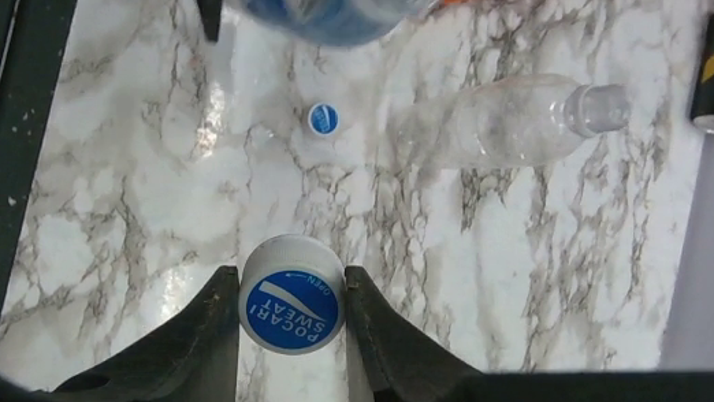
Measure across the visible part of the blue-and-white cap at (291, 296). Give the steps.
Actual size: about 3.1 cm
Edges: (289, 353), (294, 237)
Size in the image = sqrt((294 - 289)^2 + (353 - 237)^2) = 116 px
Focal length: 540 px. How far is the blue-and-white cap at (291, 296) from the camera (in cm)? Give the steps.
Distance = focal length * actual size / size in the image = 540 * 3.1 / 116 = 14.4 cm
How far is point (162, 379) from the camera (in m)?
0.07
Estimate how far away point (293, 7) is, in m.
0.20
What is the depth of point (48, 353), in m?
0.40
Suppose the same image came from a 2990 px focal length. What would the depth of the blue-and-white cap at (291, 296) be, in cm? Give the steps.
Distance = focal length * actual size / size in the image = 2990 * 3.1 / 116 = 79.9 cm
